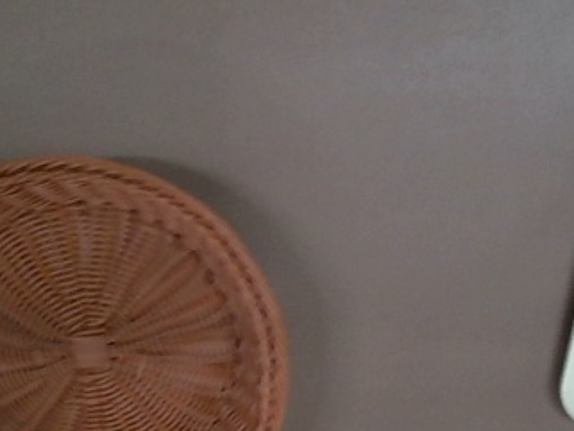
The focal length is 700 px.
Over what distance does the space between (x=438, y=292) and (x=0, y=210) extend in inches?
12.51

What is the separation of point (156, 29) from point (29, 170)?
128 mm

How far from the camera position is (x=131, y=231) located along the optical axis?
0.491 metres

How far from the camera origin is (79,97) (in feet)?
1.607

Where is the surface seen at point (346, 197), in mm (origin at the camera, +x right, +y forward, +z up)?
(42, 500, 12)

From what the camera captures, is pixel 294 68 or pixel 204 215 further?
pixel 294 68

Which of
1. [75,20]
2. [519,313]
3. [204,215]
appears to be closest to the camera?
[204,215]

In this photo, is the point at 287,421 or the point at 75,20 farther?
the point at 287,421

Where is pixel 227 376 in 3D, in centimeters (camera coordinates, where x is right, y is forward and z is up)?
(-4.4, 51.0, -12.1)

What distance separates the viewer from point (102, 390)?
515 millimetres

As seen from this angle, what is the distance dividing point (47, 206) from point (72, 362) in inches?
4.66

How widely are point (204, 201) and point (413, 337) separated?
186mm

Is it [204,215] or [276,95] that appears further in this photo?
[276,95]

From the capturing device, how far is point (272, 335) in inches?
18.14

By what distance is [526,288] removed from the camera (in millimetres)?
512

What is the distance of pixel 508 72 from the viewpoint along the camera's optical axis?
485mm

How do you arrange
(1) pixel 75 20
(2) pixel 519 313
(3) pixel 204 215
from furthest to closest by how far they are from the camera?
(2) pixel 519 313
(1) pixel 75 20
(3) pixel 204 215

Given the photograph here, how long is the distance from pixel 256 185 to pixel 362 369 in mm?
162

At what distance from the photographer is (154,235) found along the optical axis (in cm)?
49.1

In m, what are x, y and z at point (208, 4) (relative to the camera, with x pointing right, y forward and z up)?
(-0.053, 0.479, 0.139)

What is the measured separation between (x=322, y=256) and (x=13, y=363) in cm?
24.7

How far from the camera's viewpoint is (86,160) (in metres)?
0.445

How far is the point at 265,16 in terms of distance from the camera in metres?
0.480
